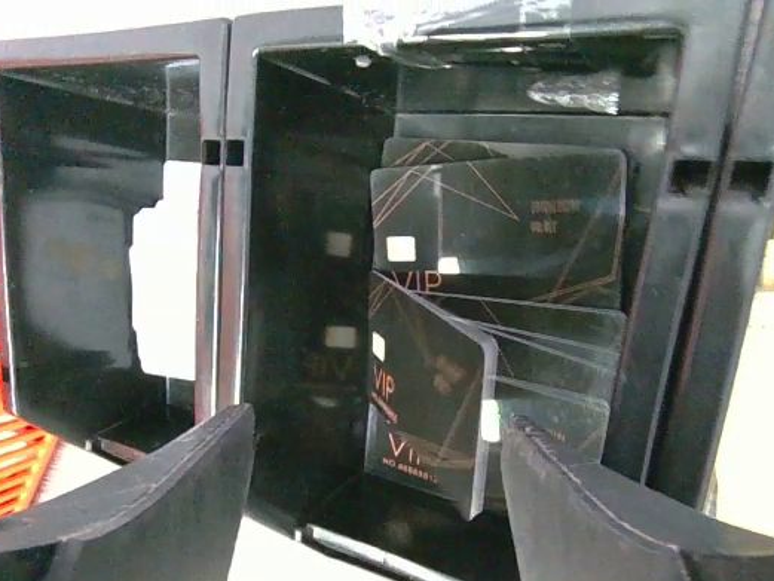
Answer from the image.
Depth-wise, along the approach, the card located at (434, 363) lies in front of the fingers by 0.054 meters.
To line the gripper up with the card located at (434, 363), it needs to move 0.021 meters right.
